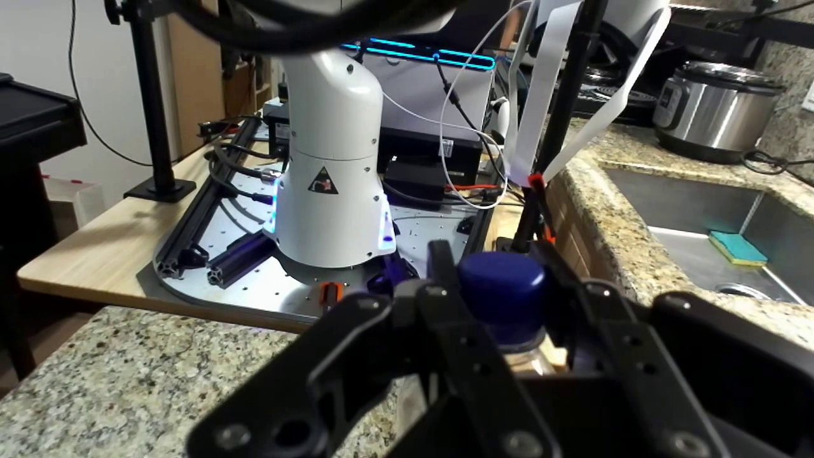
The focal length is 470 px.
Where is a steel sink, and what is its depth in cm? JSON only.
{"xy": [687, 196], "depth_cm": 112.3}
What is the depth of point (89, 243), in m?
0.632
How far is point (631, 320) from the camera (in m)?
0.115
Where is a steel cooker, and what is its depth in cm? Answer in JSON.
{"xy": [718, 108], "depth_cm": 111.6}
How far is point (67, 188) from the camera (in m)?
1.585
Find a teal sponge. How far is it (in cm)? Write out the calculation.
Location: (738, 248)
Edges: (716, 230), (756, 266)
Size in pixels = √((756 − 716)² + (266 − 230)²) = 54 px
Real size ≈ 12.6 cm
Distance from the camera = focal length × real size / size in pixels = 470 × 12.6 / 54 = 109.7 cm
